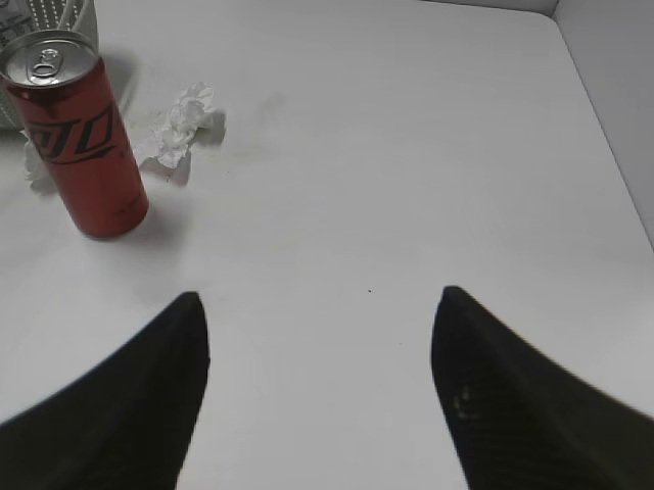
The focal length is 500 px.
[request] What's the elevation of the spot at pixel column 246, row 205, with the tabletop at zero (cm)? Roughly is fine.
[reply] Its height is 0 centimeters.
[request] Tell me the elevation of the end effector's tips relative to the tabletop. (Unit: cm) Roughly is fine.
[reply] The tips are 21 centimeters up.
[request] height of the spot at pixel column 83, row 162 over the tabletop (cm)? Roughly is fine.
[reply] Its height is 8 centimeters.
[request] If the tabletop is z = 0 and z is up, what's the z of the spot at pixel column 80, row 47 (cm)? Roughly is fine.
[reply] It's 14 centimeters up.
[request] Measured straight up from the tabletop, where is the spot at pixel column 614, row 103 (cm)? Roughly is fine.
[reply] It's 2 centimeters up.
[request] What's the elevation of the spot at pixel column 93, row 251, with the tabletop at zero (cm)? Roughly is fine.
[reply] Its height is 0 centimeters.
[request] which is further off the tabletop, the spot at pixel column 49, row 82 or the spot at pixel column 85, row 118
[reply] It's the spot at pixel column 49, row 82.
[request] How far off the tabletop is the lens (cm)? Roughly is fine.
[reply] The camera is at 32 centimeters.
